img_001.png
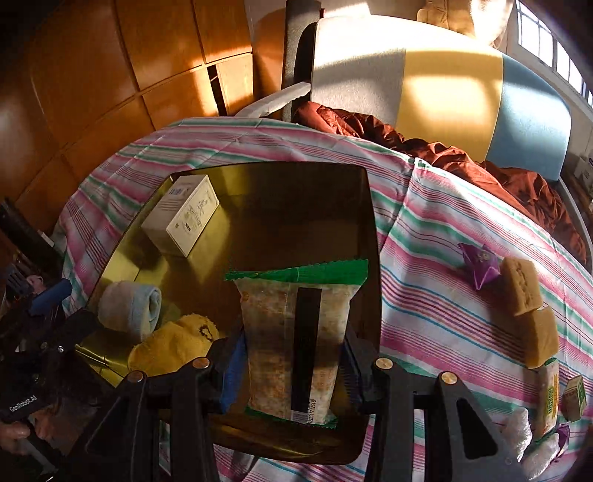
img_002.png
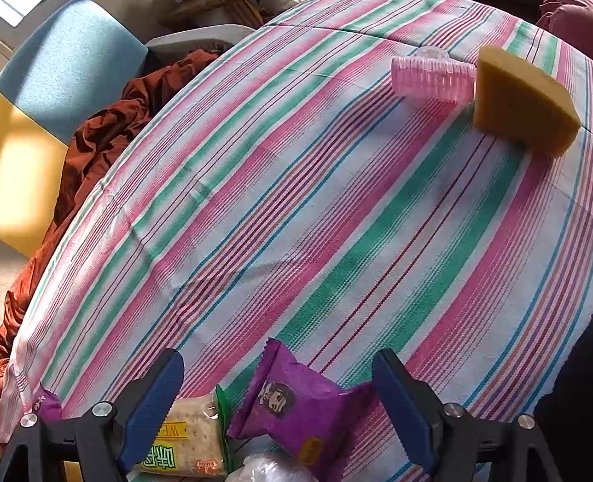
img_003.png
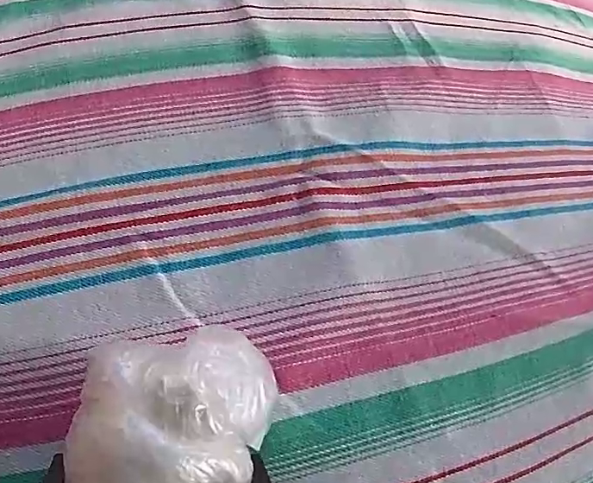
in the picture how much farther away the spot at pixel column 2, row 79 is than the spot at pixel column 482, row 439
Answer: 2.3 cm
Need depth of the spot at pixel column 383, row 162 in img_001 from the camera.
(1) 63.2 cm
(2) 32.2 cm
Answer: 2
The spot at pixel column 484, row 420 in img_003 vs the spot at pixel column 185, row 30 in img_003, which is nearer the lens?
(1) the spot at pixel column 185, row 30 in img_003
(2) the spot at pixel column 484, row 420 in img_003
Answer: 2
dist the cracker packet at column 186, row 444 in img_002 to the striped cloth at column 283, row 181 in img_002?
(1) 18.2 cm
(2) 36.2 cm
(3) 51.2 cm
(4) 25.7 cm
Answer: 1
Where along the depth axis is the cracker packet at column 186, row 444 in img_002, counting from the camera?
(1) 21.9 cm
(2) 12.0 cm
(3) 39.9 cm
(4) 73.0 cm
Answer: 2
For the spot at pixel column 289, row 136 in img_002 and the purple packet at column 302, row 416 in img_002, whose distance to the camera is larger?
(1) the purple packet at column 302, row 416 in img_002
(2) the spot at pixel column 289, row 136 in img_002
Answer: 2
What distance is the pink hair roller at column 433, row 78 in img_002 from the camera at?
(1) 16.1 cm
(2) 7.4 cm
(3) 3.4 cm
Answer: 1
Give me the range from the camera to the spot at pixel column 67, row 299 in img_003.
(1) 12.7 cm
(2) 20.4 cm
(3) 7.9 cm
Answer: 1
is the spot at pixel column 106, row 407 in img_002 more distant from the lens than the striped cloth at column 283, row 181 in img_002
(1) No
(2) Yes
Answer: 1
